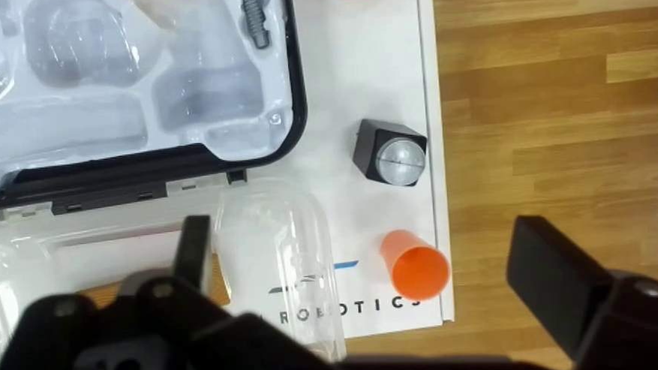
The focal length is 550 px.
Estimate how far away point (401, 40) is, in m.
0.41
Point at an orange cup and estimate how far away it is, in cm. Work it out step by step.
Pixel: (419, 266)
Opposite edges: (396, 290), (427, 244)
Span in the image = √((427 - 396)² + (290 - 244)²) = 55 px
True span ≈ 3.9 cm
Distance = focal length · true span / span in the image = 550 · 3.9 / 55 = 39.0 cm
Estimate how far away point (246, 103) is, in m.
0.38
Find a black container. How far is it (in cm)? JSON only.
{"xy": [128, 178], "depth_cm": 37.4}
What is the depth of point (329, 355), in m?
0.42
